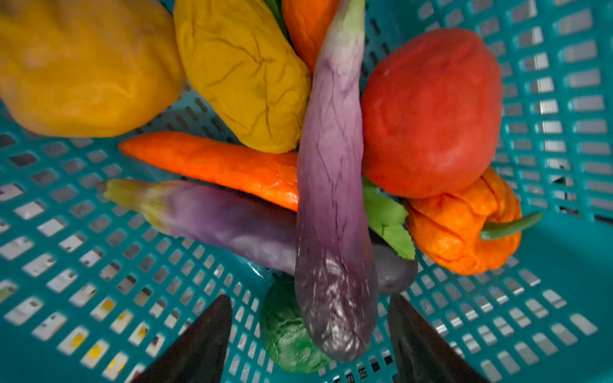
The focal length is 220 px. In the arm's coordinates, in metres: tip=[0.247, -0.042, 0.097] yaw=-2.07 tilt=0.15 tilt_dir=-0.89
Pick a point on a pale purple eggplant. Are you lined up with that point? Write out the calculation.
Pale purple eggplant: at (337, 294)
Spot straight below the gripper: (306, 296)
Error right in the image ≈ 0.013 m
Error up in the image ≈ 0.005 m
Image right, in the arm's axes = (cos(yaw), sin(yaw)) = (cos(-2.07), sin(-2.07)) = (-0.479, -0.878)
Image up, in the arm's axes = (-sin(yaw), cos(yaw)) = (0.878, -0.479)
Move = error right × image right + error up × image up = 0.013 × (-0.479, -0.878) + 0.005 × (0.878, -0.479) = (-0.002, -0.014) m
Goal = tip + move = (0.247, -0.042) + (-0.002, -0.014) = (0.245, -0.056) m
Length of the move = √((-0.002)² + (-0.014)²) = 0.014 m
Lined up (within 0.02 m)? 0.014 < 0.02, so yes
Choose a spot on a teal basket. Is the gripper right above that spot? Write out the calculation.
Teal basket: at (107, 286)
Spot straight below the gripper: (306, 296)
Error right in the image ≈ -0.101 m
Error up in the image ≈ -0.004 m
Image right, in the arm's axes = (cos(yaw), sin(yaw)) = (cos(-2.07), sin(-2.07)) = (-0.479, -0.878)
Image up, in the arm's axes = (-sin(yaw), cos(yaw)) = (0.878, -0.479)
Move = error right × image right + error up × image up = -0.101 × (-0.479, -0.878) + (-0.004) × (0.878, -0.479) = (0.045, 0.091) m
Goal = tip + move = (0.247, -0.042) + (0.045, 0.091) = (0.292, 0.049) m
Length of the move = √(0.045² + 0.091²) = 0.102 m
Lined up (within 0.02 m)? 0.102 ≥ 0.02, so no
